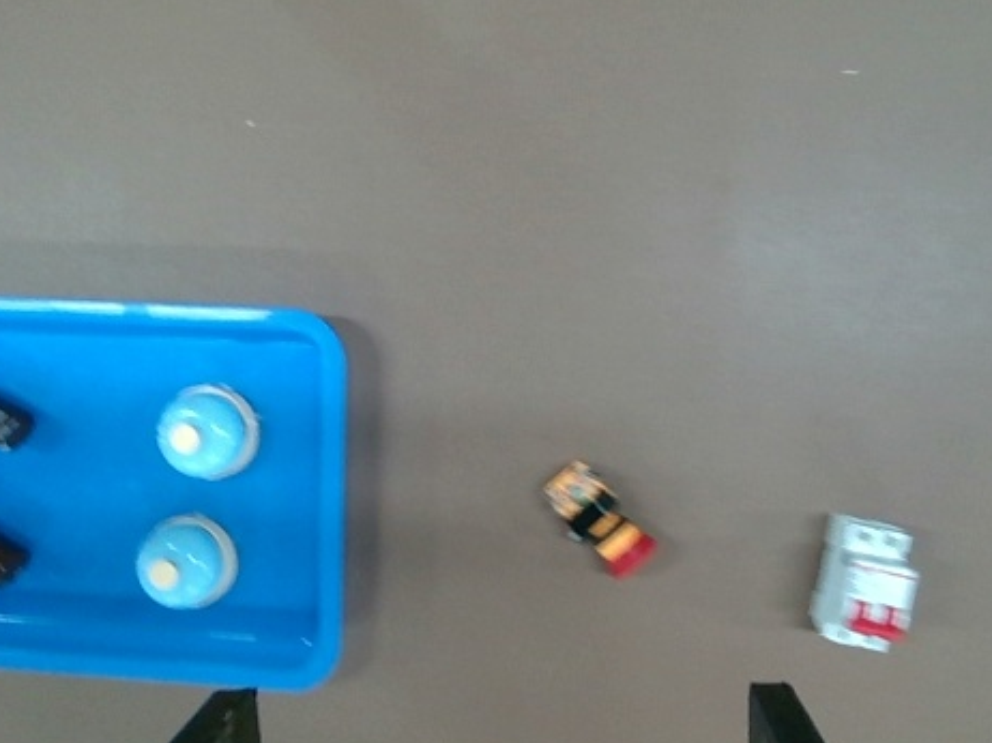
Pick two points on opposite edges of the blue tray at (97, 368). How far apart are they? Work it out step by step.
Real size ≈ 26.1 cm
Edges: (108, 675), (122, 304)
Size in the image = √((122 − 108)² + (675 − 304)²) = 371 px
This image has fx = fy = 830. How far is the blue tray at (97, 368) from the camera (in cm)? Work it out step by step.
Depth = focal length × real size ÷ size in the image = 830 × 26.1 ÷ 371 = 58.4 cm
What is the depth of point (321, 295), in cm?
57.9
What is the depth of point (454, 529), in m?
0.584
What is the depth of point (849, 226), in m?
0.543
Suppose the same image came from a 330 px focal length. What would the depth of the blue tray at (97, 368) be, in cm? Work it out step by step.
Depth = focal length × real size ÷ size in the image = 330 × 26.1 ÷ 371 = 23.2 cm
